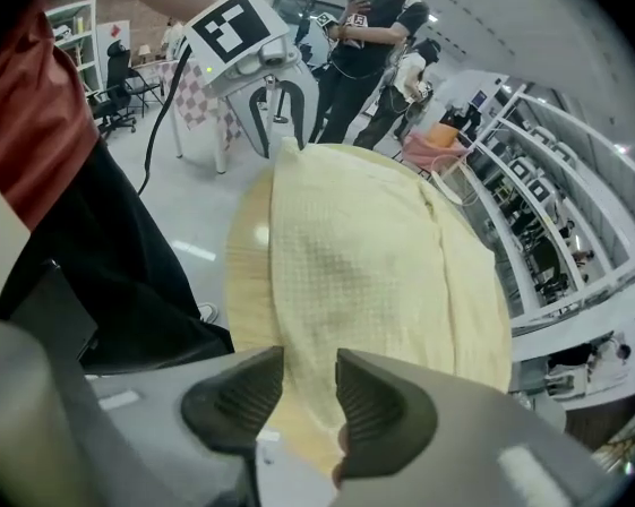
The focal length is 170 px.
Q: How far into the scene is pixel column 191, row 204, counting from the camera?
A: The camera is separated from pixel column 191, row 204 by 1.02 meters.
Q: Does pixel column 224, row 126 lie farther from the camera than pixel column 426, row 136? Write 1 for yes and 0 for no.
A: 0
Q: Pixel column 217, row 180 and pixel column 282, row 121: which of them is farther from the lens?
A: Comparing how far pixel column 217, row 180 and pixel column 282, row 121 are from the camera, the farther is pixel column 282, row 121.
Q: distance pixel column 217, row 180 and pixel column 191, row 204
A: Going straight from pixel column 217, row 180 to pixel column 191, row 204 covers 0.30 meters.
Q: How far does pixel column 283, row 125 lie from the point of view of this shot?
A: Pixel column 283, row 125 is at a depth of 1.96 meters.
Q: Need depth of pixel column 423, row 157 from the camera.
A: From the lens, pixel column 423, row 157 is about 1.92 meters away.
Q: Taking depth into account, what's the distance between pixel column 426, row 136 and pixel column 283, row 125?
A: As the crow flies, pixel column 426, row 136 to pixel column 283, row 125 is 1.95 meters.
